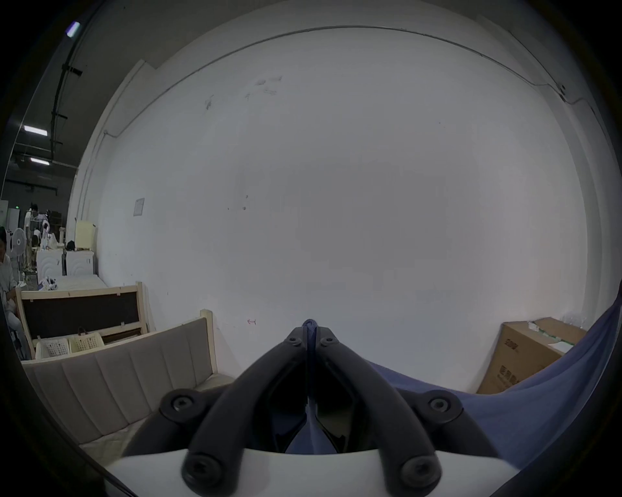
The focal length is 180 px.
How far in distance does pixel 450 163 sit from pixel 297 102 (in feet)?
2.74

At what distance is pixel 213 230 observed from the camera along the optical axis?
2.953 ft

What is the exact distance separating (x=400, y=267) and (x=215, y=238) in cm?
90.0

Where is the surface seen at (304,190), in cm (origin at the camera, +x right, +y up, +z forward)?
(-2.9, 25.5, 76.8)

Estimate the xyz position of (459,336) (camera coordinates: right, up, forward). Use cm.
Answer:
(64.6, -37.9, 56.8)

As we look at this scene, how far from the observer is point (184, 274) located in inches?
37.87

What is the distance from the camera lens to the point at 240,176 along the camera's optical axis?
86.6 cm

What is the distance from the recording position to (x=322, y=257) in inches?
29.18

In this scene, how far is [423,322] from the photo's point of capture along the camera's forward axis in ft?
2.04

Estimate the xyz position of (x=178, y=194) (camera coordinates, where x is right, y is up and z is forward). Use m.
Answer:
(-0.912, 0.378, 1.013)

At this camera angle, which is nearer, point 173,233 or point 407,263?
point 407,263

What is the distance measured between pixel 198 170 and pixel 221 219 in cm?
44.7

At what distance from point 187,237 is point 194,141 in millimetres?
722

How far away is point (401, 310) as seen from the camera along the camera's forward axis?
64.8 centimetres

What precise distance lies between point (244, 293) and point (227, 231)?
12.77 inches

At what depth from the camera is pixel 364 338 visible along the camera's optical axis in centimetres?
68.2

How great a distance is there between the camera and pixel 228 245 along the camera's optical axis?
868 millimetres

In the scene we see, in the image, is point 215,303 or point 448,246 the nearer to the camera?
point 448,246

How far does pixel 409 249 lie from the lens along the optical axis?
0.65 meters

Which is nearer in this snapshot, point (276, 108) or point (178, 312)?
point (276, 108)

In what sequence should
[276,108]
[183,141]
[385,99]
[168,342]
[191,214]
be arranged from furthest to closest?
1. [183,141]
2. [191,214]
3. [276,108]
4. [385,99]
5. [168,342]

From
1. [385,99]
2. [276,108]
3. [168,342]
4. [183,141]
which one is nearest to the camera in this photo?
[168,342]

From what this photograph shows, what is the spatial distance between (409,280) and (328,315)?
1.172 feet
